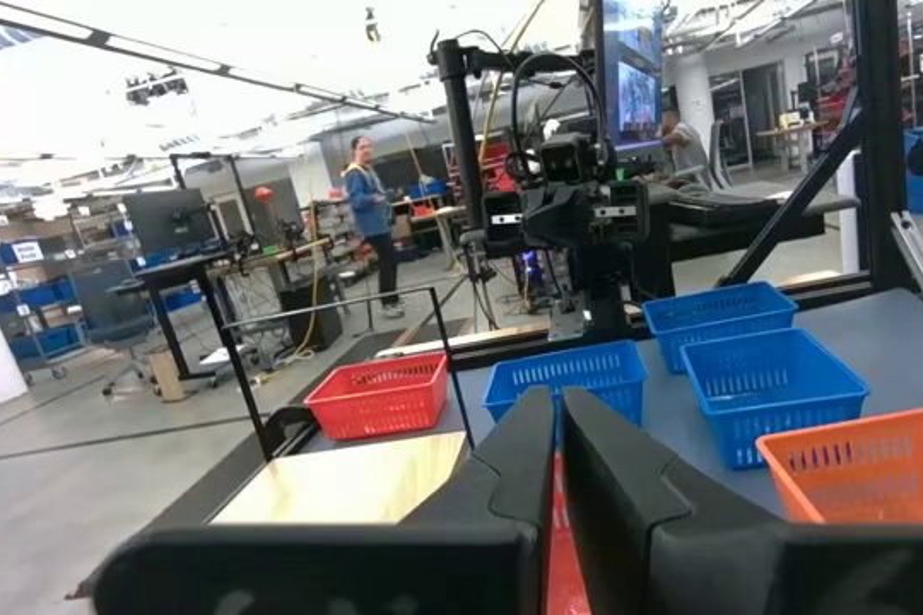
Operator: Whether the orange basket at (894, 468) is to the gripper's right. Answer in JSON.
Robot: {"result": true}
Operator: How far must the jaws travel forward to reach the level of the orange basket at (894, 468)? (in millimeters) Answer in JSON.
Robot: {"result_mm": 211}
